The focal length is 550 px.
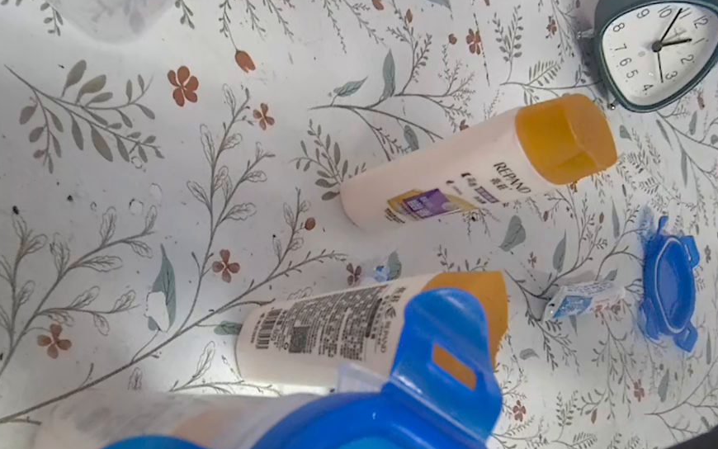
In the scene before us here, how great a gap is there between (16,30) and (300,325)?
0.506 feet

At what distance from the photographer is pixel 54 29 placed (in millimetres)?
215

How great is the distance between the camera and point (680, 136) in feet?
2.010

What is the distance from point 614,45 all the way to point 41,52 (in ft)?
1.451

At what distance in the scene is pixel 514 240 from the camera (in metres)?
0.408

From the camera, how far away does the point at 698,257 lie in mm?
608

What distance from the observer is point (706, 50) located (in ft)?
1.706

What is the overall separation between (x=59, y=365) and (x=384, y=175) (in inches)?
7.03

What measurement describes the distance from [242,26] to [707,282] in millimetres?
526

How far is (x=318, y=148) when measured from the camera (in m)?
0.300

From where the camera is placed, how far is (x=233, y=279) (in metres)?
0.250

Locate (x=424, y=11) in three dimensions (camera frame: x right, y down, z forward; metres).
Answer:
(0.034, -0.118, 0.380)

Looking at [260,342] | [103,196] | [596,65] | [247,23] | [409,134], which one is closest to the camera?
[103,196]

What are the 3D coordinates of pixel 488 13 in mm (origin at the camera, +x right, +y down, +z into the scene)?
(79, -128, 427)

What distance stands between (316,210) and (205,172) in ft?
0.213

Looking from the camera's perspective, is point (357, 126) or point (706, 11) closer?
point (357, 126)

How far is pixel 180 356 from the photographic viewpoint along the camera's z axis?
224mm

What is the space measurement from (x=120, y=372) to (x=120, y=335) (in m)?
0.014

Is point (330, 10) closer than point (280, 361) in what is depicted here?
No

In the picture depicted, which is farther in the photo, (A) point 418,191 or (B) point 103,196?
(A) point 418,191

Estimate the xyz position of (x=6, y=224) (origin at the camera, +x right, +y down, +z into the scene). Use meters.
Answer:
(-0.130, -0.002, 0.186)

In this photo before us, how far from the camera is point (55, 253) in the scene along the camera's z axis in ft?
0.644

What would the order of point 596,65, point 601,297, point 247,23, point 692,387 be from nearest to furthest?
1. point 247,23
2. point 601,297
3. point 596,65
4. point 692,387
